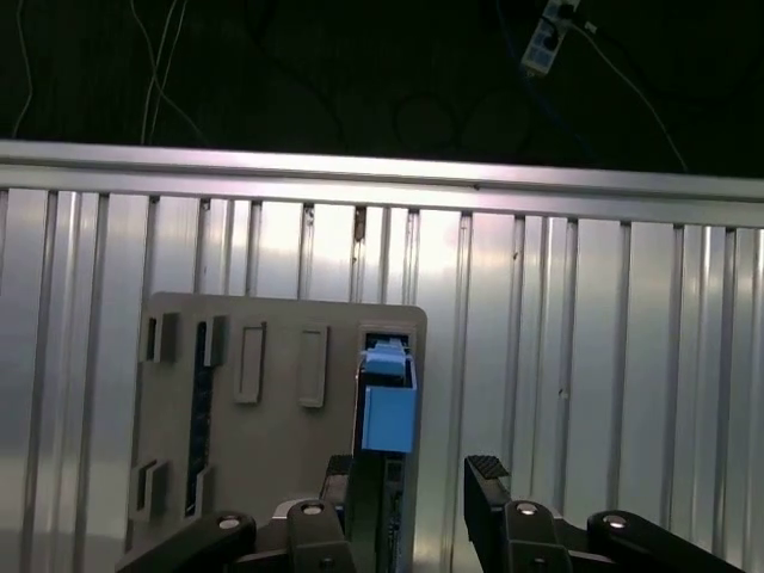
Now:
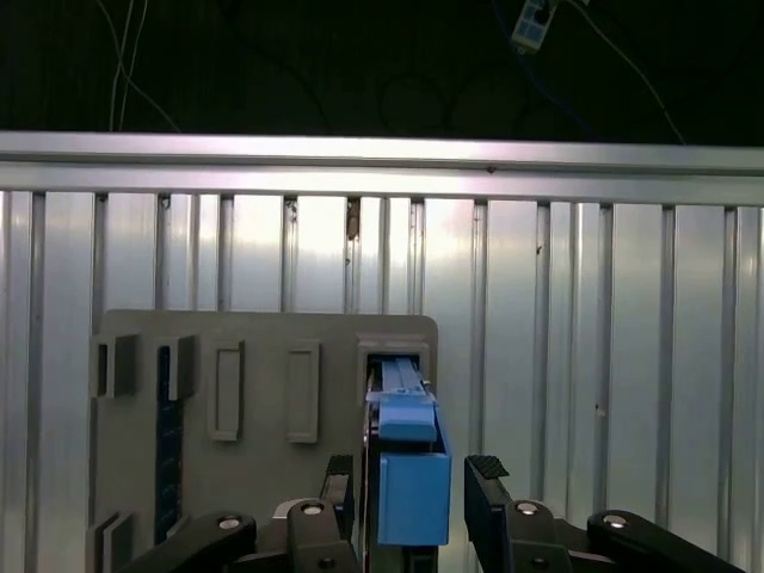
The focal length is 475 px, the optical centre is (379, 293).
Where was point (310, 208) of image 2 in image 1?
[325, 214]
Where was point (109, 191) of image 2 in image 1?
[160, 195]
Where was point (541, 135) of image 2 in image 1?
[546, 154]
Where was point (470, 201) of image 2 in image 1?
[458, 212]
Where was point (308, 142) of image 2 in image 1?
[325, 160]
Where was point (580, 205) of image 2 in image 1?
[551, 219]
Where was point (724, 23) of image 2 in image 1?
[725, 53]
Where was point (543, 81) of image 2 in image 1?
[550, 104]
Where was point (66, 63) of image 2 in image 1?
[105, 75]
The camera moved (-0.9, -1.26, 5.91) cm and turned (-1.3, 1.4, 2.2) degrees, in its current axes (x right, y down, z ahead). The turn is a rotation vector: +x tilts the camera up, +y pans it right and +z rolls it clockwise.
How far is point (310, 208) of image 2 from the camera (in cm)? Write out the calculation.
Same point in image 1: (325, 214)
Lens distortion: small
With the camera's turn undone = (325, 214) rotated by (1.3, -1.4, -2.2) degrees = (310, 205)
Disparity in y = 205 − 208 = -3 px, too small to triangulate
Depth by eye ≈ 29.7 cm
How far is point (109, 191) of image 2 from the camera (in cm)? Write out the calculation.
Same point in image 1: (160, 195)
Lens distortion: small
With the camera's turn undone = (160, 195) rotated by (1.3, -1.4, -2.2) degrees = (141, 191)
Disparity in x = 141 − 109 = 32 px
Pixels from centre = 141 − 379 = -238 px
Depth = (focal length × move right − pixels from centre × move ahead) ÷ disparity = (475 × (-0.9) − (-238) × 5.91) ÷ 32 = (-427.5 − (-1406.58)) ÷ 32 = 979.08 ÷ 32 = 30.6 cm
